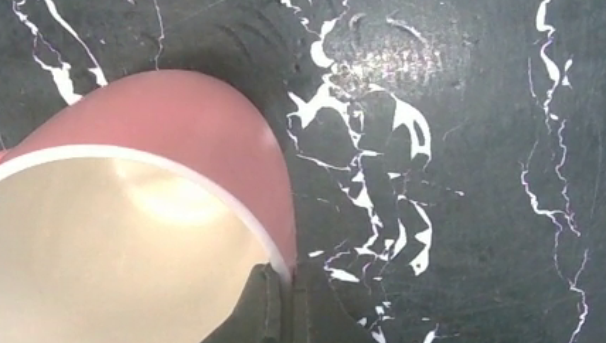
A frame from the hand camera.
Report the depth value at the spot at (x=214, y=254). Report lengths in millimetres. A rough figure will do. 189 mm
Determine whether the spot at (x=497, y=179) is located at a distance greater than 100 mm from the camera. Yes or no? yes
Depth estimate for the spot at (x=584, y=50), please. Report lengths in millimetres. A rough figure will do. 225 mm
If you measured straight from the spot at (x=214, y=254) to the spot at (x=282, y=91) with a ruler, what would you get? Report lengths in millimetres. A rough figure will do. 69 mm
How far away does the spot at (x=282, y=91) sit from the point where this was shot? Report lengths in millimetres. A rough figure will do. 225 mm
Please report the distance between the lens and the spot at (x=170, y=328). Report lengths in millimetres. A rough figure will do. 173 mm
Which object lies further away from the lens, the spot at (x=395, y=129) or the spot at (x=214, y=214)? the spot at (x=395, y=129)
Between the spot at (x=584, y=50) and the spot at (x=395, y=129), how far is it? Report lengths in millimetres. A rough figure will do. 74 mm
